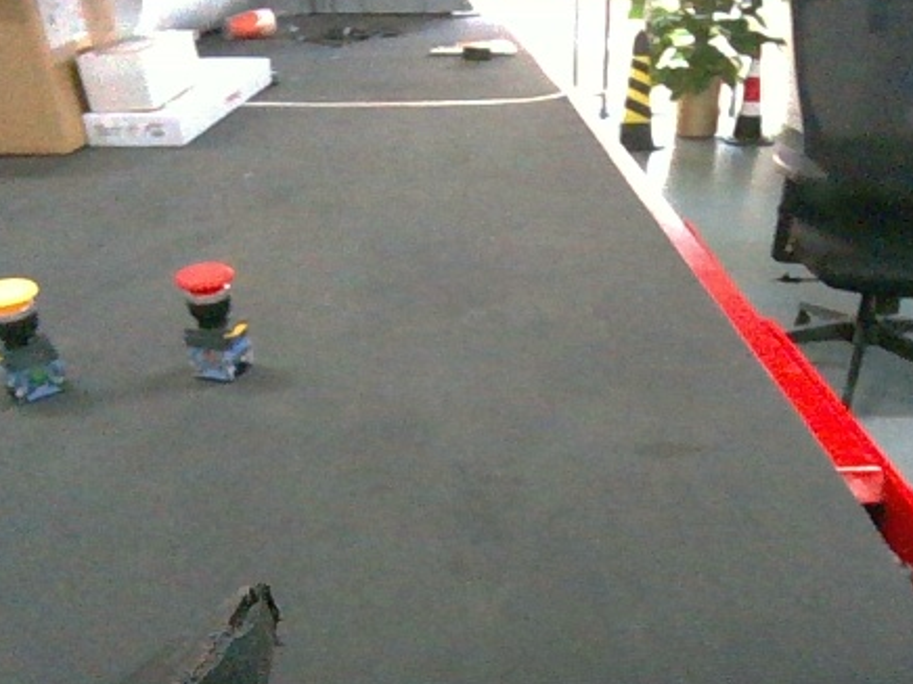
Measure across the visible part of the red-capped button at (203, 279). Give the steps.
True span ≈ 3.8 cm
Edge pixels: (174, 279), (231, 279)
Apparent span = 231 − 174 = 57 px
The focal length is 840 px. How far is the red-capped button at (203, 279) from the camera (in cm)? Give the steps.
Distance = focal length × true span ÷ apparent span = 840 × 3.8 ÷ 57 = 56.0 cm
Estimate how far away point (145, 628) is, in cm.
40.1
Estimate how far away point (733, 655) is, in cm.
39.7
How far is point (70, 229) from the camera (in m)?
0.909
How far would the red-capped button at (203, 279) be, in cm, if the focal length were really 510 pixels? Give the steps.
Distance = focal length × true span ÷ apparent span = 510 × 3.8 ÷ 57 = 34.0 cm
